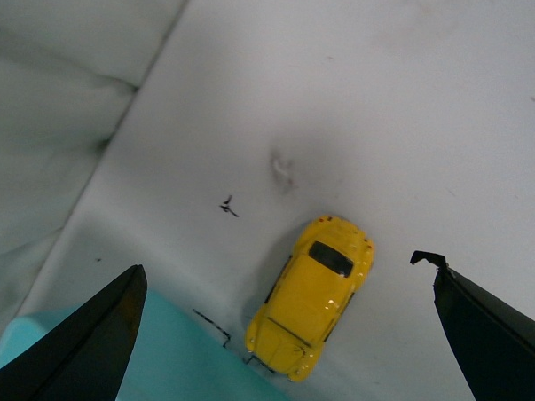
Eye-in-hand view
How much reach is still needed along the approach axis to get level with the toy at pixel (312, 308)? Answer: 5.8 cm
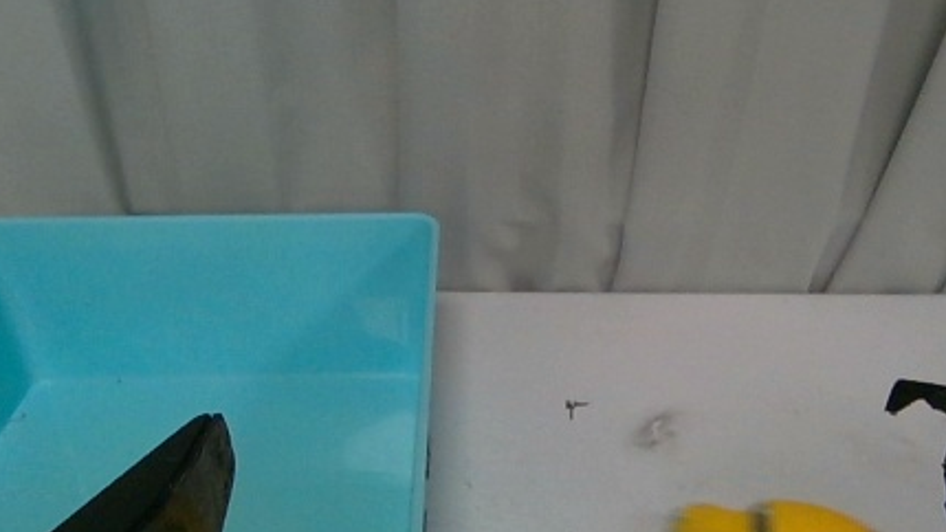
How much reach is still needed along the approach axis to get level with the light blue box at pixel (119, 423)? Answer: 27.7 cm
